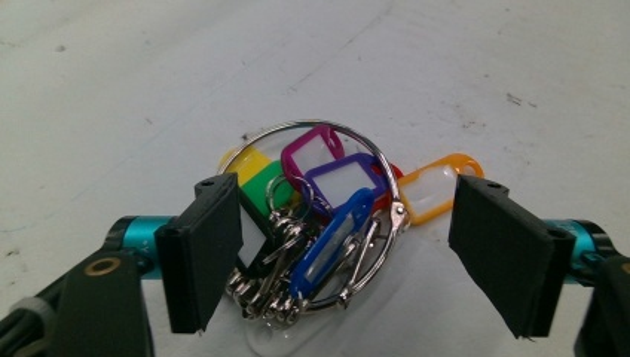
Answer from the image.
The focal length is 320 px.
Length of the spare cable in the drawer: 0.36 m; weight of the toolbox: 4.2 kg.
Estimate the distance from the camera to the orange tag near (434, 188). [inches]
It's 5.7 in away.
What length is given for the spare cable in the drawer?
The spare cable in the drawer is given as 0.36 m long.
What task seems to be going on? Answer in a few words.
Picking up a bunch of tags
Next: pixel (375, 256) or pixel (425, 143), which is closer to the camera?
Pixel (375, 256) is the nearer one.
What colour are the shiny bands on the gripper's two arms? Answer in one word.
Teal
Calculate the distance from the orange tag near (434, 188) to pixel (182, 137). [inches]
Best guess: 5.2 in.
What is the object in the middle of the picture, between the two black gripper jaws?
It is a large metal ring holding a bunch of colourful key tags.
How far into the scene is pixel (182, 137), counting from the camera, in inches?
6.8 in or so.
